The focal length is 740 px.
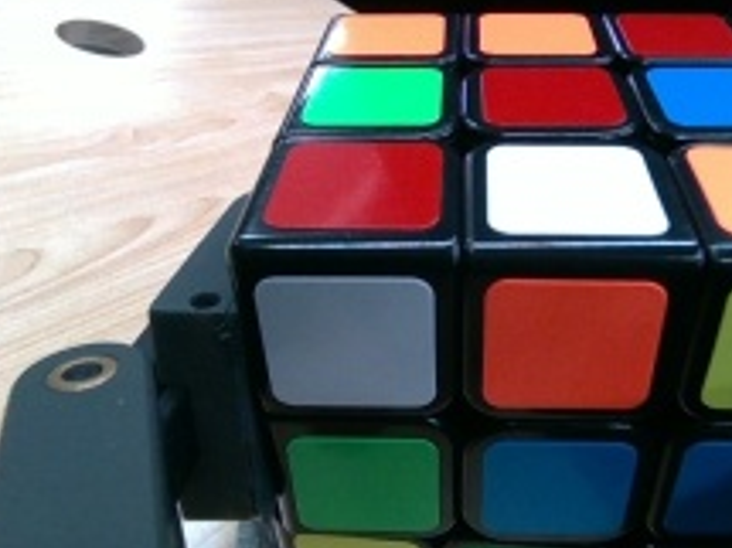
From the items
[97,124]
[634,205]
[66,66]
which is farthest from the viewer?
[66,66]

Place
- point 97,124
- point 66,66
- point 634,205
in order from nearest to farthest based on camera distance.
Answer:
point 634,205
point 97,124
point 66,66

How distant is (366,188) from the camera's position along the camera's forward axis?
0.248ft

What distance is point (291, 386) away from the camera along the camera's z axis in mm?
79

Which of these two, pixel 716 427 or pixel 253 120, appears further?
pixel 253 120

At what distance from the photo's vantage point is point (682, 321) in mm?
68

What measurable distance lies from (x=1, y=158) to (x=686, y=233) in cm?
33.2

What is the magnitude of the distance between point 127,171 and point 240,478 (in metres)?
0.298

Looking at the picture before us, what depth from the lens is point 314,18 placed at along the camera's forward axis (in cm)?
59.4

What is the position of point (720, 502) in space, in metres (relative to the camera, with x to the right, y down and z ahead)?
(0.039, 0.025, 0.080)

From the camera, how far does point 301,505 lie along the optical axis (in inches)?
3.52

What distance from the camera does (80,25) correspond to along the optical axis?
46.1 centimetres

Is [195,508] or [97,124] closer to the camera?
[195,508]

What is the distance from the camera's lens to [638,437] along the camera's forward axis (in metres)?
0.076

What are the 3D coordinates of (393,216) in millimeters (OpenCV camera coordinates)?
(3, -6, 72)

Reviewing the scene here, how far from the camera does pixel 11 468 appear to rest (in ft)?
0.209

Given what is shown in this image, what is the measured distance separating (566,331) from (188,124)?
1.195 ft

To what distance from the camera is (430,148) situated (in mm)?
80

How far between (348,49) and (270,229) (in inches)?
1.51

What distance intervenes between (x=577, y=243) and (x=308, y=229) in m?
0.025

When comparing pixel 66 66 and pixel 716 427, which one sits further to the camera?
pixel 66 66

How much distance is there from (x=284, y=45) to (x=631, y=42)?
0.462m

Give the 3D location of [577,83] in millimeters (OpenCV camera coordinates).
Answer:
(26, -24, 88)
